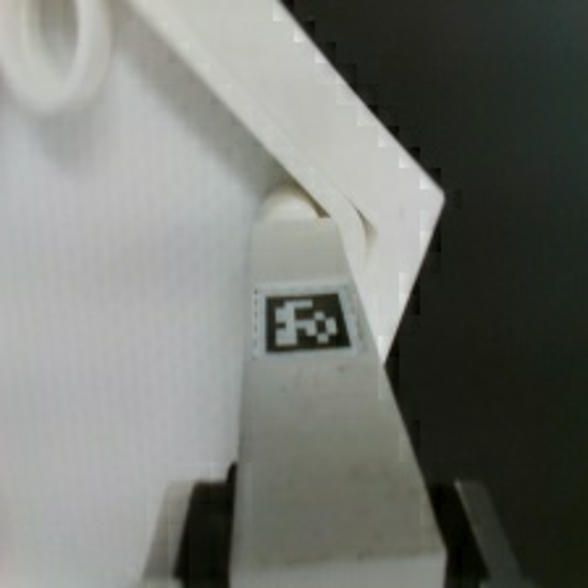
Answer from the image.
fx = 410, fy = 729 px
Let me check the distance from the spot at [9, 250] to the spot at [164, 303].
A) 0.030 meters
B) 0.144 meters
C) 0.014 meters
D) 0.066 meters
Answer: D
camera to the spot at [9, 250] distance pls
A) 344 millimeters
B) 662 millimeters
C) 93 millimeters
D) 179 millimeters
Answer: D
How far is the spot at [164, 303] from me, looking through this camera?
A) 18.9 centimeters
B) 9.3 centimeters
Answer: A
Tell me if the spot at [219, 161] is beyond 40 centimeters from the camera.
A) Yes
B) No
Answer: B
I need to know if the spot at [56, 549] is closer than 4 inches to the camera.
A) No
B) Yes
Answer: A
